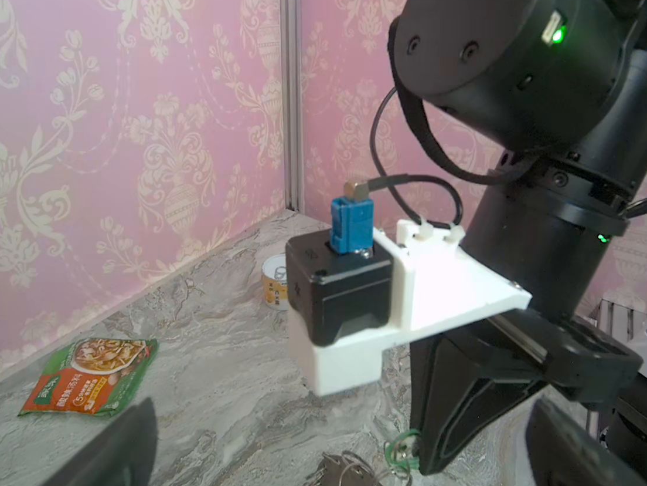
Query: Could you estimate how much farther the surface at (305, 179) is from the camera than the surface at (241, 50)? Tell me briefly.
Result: The gap is 9.8 inches.
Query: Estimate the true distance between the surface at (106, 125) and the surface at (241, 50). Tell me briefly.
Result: Roughly 12.3 inches.
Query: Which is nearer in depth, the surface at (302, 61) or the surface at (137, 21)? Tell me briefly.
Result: The closer one is the surface at (137, 21).
